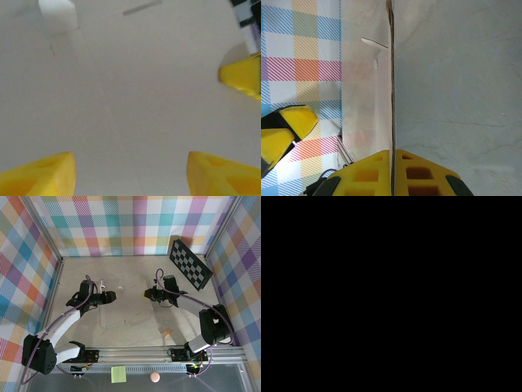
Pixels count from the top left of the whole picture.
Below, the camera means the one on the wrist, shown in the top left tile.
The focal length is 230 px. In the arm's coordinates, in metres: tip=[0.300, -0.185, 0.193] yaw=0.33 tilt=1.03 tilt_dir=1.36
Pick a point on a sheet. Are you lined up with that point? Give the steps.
Sheet: at (138, 84)
Going straight down, the gripper lands at: (16, 166)
Error right in the picture ≈ 0.073 m
Error up in the picture ≈ 0.072 m
Picture right, in the arm's axes = (cos(yaw), sin(yaw)) = (cos(0.33), sin(0.33)) = (0.946, 0.324)
Picture up, in the arm's axes = (-sin(yaw), cos(yaw)) = (-0.324, 0.946)
Move = error right · picture right + error up · picture up = 0.073 · (0.946, 0.324) + 0.072 · (-0.324, 0.946) = (0.046, 0.092) m
Target = tip + move = (0.300, -0.185) + (0.046, 0.092) = (0.346, -0.093) m
Length of the move = √(0.046² + 0.092²) = 0.103 m
Lined up (within 0.02 m)? 0.103 ≥ 0.02, so no
